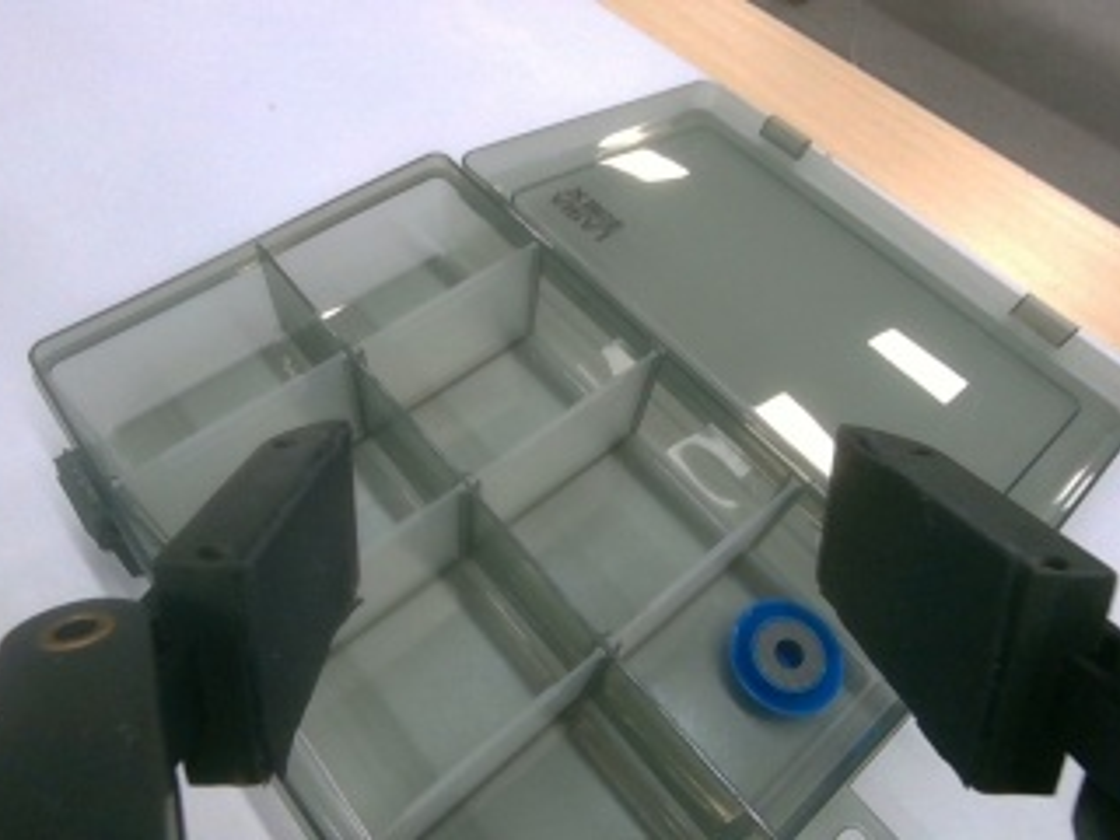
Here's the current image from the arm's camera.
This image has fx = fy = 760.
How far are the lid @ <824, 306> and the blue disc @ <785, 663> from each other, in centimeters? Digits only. 12.6
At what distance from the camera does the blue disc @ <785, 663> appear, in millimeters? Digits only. 195
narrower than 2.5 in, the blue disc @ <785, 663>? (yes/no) Yes
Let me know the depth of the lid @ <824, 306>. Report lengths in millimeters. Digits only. 260
